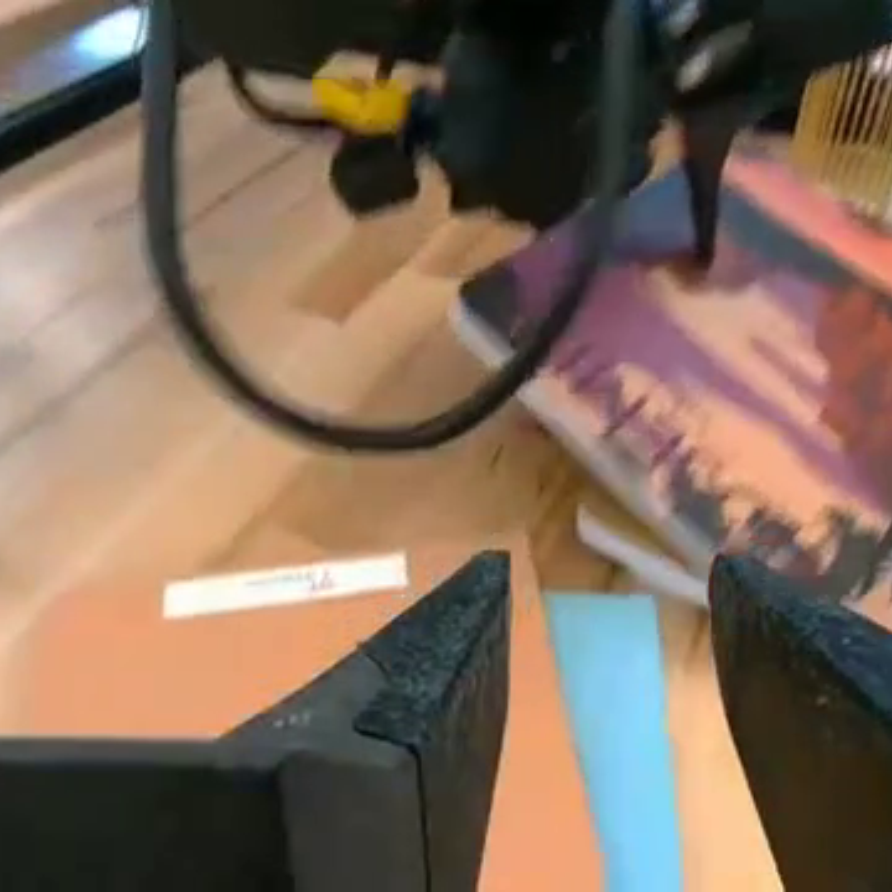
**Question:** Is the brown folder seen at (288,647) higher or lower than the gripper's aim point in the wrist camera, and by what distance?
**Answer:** down by 0.091 meters

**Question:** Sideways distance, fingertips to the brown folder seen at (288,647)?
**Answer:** left by 0.084 meters

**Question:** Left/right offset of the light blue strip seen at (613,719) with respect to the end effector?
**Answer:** right by 0.018 meters

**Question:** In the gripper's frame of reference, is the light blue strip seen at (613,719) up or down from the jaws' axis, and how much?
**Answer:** down by 0.102 meters

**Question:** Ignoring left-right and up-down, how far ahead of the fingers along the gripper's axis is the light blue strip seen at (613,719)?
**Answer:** 0.102 meters

